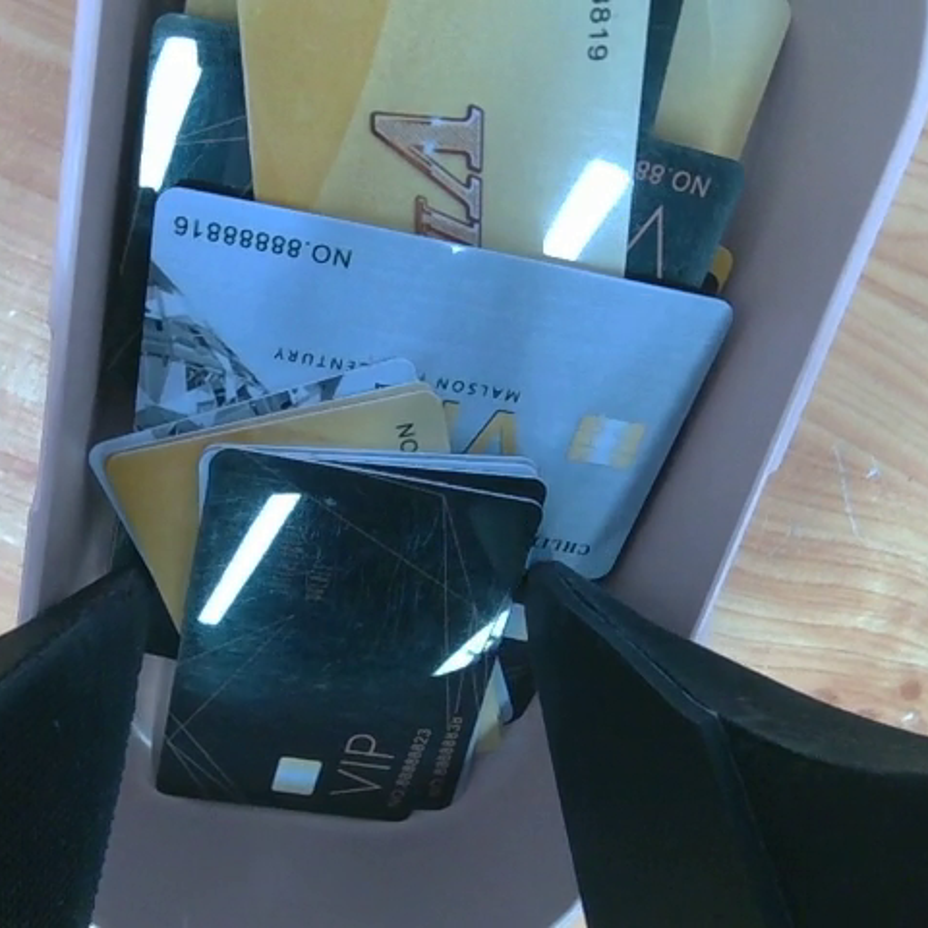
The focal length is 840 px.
Set the gripper width for the black VIP card at pixel x=347, y=604: how wide is it?
Answer:
Close to 52mm.
please estimate depth for the gold card at pixel x=443, y=111
Answer:
Somewhere near 114mm.
